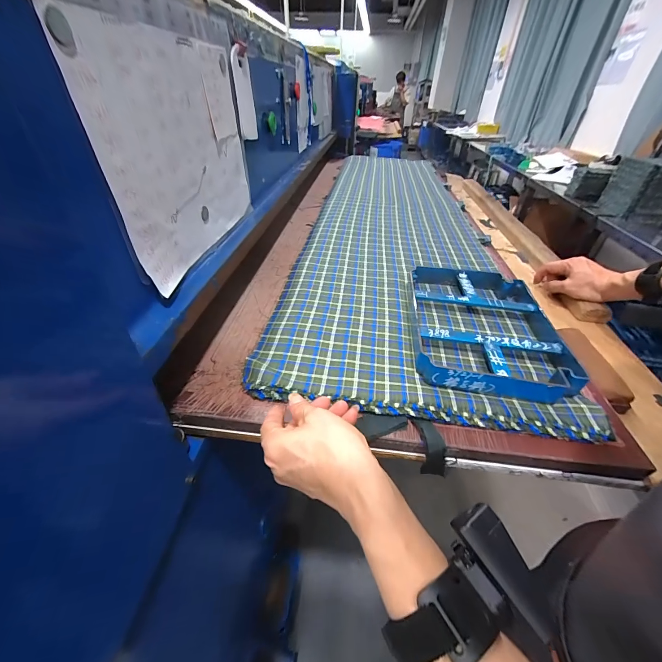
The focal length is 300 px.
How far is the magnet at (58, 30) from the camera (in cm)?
19.3
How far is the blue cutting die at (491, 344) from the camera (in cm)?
45.3
